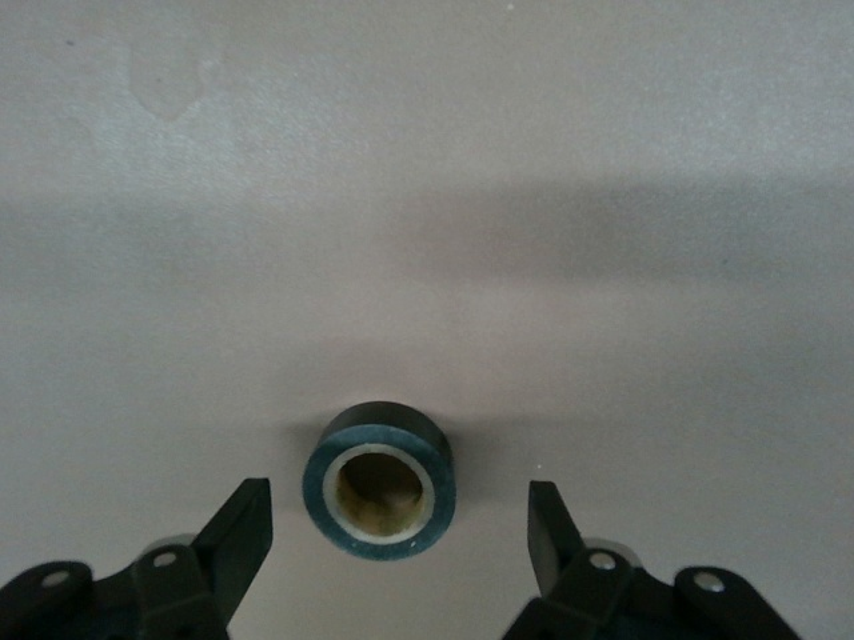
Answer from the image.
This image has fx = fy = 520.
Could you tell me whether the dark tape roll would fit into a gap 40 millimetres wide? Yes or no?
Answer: no
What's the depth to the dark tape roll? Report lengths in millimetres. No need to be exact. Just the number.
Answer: 190
